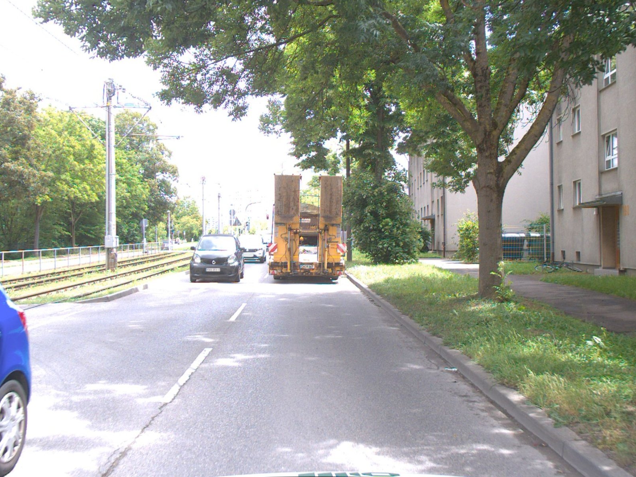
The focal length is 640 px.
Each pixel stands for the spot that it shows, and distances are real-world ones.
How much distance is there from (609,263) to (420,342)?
16003 millimetres

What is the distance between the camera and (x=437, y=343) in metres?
8.94

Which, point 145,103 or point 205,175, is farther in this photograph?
point 205,175

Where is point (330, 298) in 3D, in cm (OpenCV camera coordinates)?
(32, 144, 1614)

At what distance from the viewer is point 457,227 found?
37508 millimetres

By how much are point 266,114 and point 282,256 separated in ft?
16.2

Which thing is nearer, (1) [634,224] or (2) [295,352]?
(2) [295,352]

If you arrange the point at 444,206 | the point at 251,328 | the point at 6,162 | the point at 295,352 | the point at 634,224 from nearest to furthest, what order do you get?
the point at 295,352
the point at 251,328
the point at 634,224
the point at 444,206
the point at 6,162

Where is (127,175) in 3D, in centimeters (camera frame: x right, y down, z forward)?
(-2155, -677, 7229)

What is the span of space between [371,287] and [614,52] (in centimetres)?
1285

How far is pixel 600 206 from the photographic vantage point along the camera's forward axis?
23.0 metres

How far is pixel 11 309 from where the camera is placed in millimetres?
4173

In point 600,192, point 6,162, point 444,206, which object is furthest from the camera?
point 6,162

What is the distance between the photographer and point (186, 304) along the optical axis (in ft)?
47.4

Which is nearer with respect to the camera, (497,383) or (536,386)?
(536,386)

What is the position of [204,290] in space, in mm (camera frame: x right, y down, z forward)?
(-3209, 1398, 18100)

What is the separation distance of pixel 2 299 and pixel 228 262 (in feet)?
57.1

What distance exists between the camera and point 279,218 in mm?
20630

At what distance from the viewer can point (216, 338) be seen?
9.73 m

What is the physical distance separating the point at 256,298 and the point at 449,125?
16.8m

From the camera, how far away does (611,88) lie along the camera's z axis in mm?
22070

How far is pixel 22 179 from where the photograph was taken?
1642 inches

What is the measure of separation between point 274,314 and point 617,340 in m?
6.71
